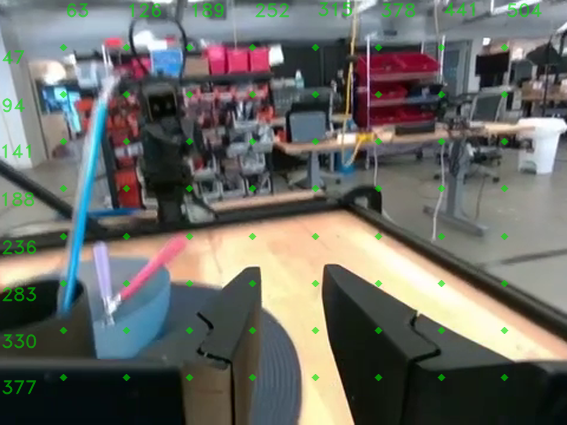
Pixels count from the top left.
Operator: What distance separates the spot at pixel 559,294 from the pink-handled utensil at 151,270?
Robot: about 2.25m
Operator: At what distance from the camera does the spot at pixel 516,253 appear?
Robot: about 2.54m
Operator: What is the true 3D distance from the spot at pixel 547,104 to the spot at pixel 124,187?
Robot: about 5.14m
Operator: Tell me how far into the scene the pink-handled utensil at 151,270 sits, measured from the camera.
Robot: about 0.42m
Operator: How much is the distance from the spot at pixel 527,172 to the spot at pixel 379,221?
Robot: about 4.60m
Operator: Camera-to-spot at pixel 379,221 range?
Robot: about 0.71m
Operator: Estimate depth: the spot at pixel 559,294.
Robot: about 2.03m
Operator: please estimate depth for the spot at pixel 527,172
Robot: about 4.51m
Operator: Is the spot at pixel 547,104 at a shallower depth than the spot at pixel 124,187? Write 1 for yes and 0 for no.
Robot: 0
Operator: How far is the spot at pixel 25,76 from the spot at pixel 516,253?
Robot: about 5.54m
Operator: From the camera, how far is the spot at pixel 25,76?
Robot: about 4.58m
